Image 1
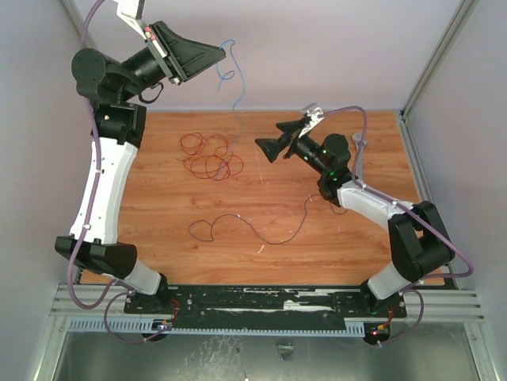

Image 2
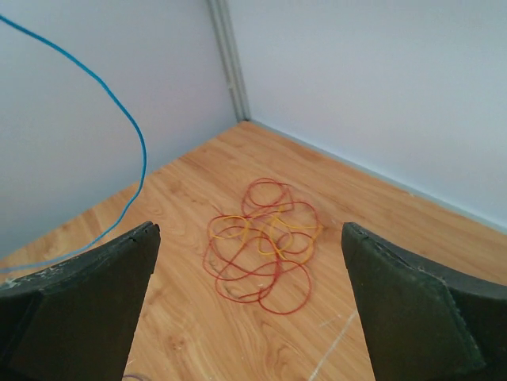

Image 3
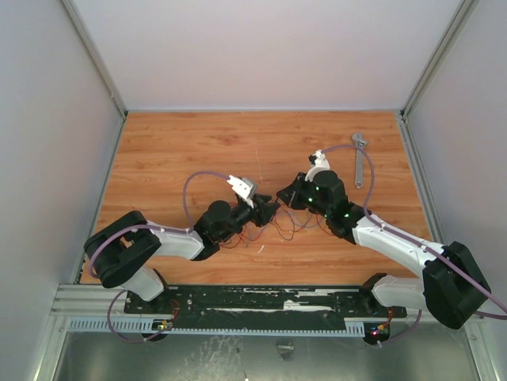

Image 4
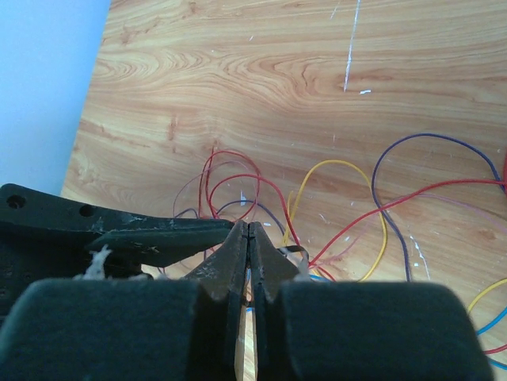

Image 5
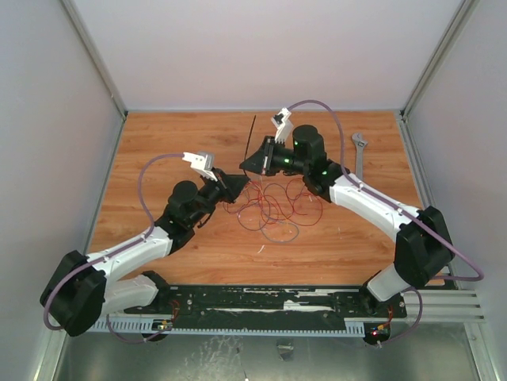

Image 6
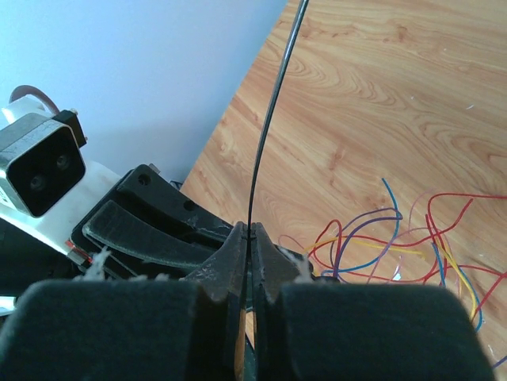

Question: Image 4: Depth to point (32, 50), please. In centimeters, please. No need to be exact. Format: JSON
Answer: {"answer_cm": 59}

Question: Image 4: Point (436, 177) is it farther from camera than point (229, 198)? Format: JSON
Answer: {"answer": false}

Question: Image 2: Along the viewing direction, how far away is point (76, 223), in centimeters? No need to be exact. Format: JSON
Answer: {"answer_cm": 65}

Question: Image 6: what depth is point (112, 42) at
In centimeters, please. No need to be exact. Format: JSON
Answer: {"answer_cm": 54}

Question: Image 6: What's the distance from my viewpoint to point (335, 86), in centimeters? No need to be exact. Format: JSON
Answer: {"answer_cm": 46}

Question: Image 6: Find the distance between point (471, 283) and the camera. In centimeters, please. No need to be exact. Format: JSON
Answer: {"answer_cm": 28}

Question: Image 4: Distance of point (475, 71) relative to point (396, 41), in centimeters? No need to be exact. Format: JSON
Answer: {"answer_cm": 7}

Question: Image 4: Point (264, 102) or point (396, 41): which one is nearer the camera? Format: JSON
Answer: {"answer": "point (396, 41)"}

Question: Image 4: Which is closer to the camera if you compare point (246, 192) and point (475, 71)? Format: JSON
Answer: {"answer": "point (475, 71)"}

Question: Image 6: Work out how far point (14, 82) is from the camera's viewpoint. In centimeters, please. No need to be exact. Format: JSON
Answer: {"answer_cm": 51}

